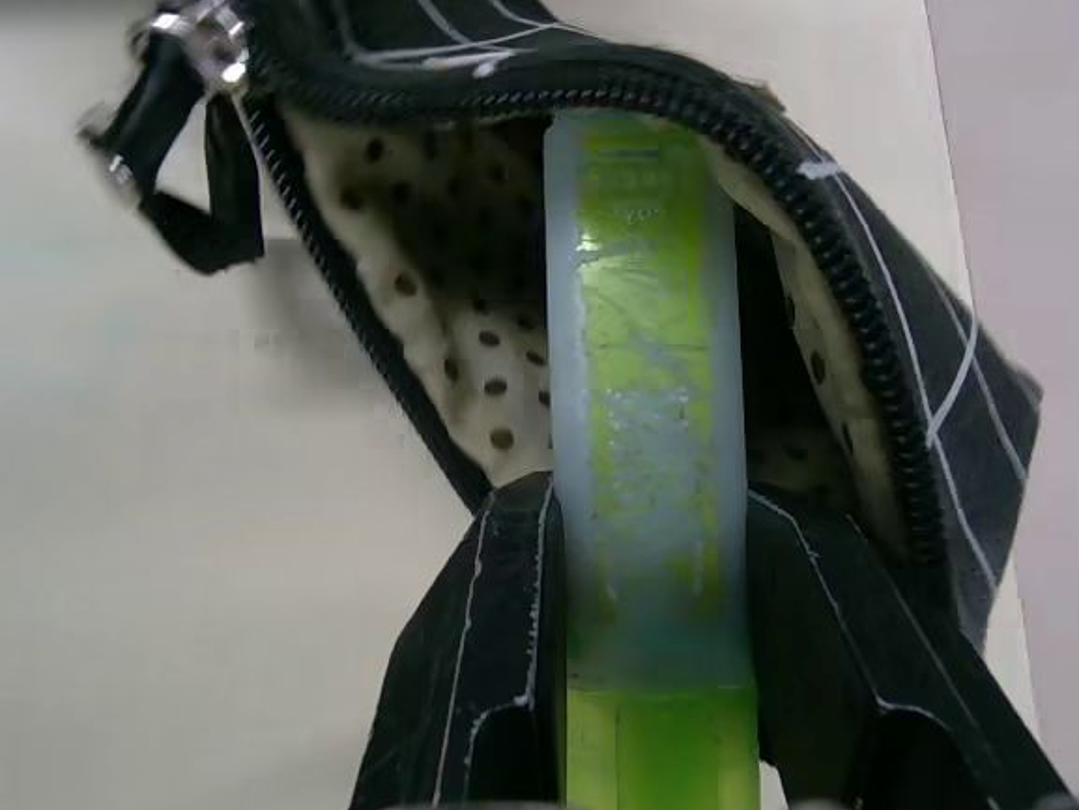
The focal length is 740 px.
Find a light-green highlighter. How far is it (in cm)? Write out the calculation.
Position in the image: (646, 455)
Edges: (556, 492), (745, 486)
Span in the image = sqrt((745 - 556)**2 + (492 - 486)**2) = 189 px
Real span ~ 2.2 cm
Distance from the camera = focal length * real span / span in the image = 740 * 2.2 / 189 = 8.6 cm
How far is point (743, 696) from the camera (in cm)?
8.6
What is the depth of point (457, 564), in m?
0.07
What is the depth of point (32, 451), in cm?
13.6
